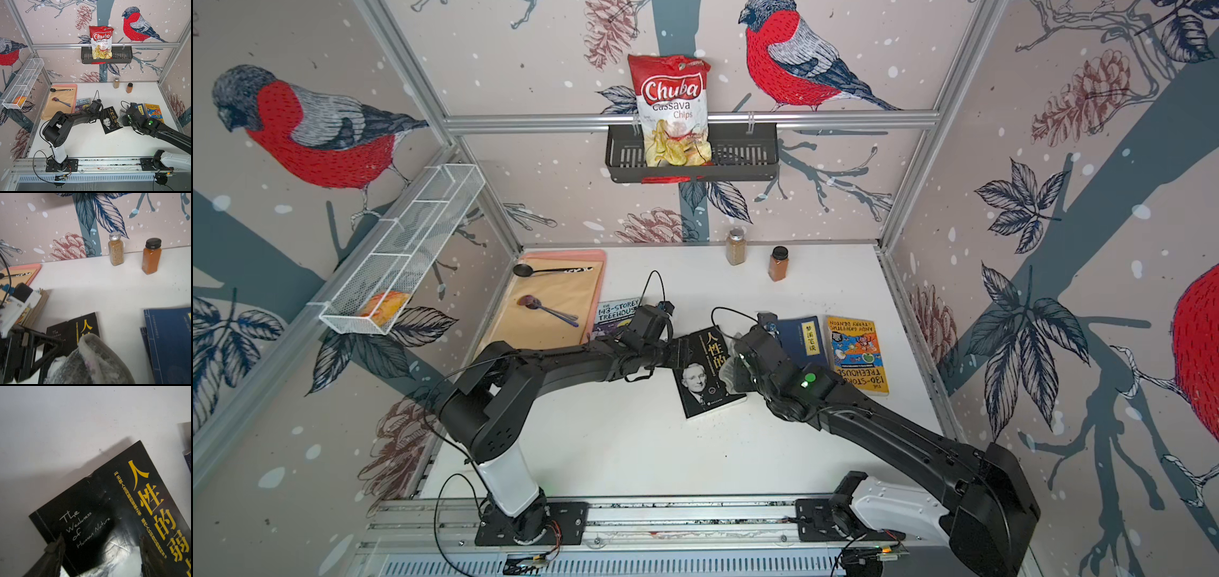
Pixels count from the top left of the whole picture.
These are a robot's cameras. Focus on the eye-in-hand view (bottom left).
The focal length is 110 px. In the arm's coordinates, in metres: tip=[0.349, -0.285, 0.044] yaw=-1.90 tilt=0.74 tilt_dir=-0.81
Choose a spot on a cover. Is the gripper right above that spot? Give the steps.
Cover: at (97, 501)
Spot straight below the gripper: (95, 535)
Offset right in the picture ≈ 0.001 m
Offset up in the picture ≈ 0.031 m
Picture right, in the arm's axes = (cos(yaw), sin(yaw)) = (cos(-1.90), sin(-1.90)) = (-0.323, -0.946)
Picture up, in the arm's axes = (-sin(yaw), cos(yaw)) = (0.946, -0.323)
Move = offset right × picture right + offset up × picture up = 0.001 × (-0.323, -0.946) + 0.031 × (0.946, -0.323) = (0.029, -0.011) m
New position = tip + move = (0.349, -0.285) + (0.029, -0.011) = (0.378, -0.296) m
Length of the move = √(0.029² + (-0.011)²) = 0.031 m
Lined up (within 0.02 m)? 0.031 ≥ 0.02, so no
